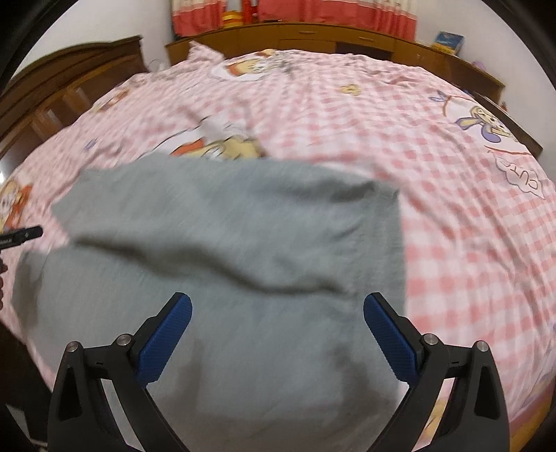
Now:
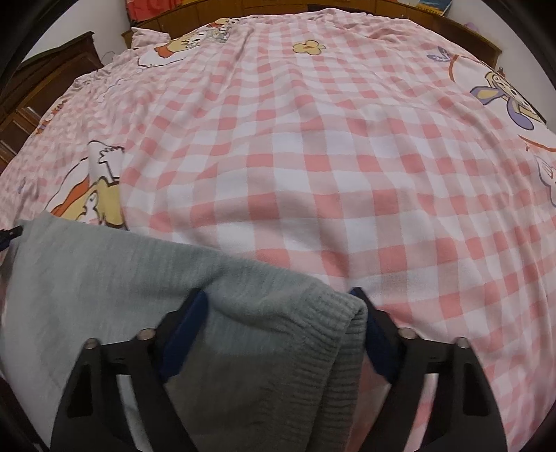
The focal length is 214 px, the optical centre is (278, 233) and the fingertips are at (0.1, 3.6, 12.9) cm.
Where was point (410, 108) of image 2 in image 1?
[411, 130]
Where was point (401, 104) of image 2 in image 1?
[406, 128]
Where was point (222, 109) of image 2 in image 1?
[308, 119]
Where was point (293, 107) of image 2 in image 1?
[351, 124]
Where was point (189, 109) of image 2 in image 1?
[286, 114]
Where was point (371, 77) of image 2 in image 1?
[390, 113]
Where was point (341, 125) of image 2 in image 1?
[375, 134]
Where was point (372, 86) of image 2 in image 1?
[390, 118]
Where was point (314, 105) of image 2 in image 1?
[362, 124]
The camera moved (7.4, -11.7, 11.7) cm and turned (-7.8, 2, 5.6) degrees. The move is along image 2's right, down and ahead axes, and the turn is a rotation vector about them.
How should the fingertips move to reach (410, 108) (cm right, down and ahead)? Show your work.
In image 1: (411, 130)
Lens distortion: too large to triangulate
Estimated depth ≈ 14.9 cm
Right of the camera ≈ 12.6 cm
Down from the camera ≈ -11.9 cm
From the fingertips = (right, down, depth) - fingertips = (12.6, -11.9, 14.9) - (0.1, 3.6, 12.9) = (12.5, -15.5, 2.0) cm
Would the fingertips close on that exact spot? no
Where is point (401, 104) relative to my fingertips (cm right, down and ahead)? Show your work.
In image 1: (406, 128)
Lens distortion: too large to triangulate
Estimated depth ≈ 15.5 cm
Right of the camera ≈ 12.0 cm
Down from the camera ≈ -12.5 cm
From the fingertips = (right, down, depth) - fingertips = (12.0, -12.5, 15.5) - (0.1, 3.6, 12.9) = (11.9, -16.1, 2.6) cm
Would the fingertips close on that exact spot? no
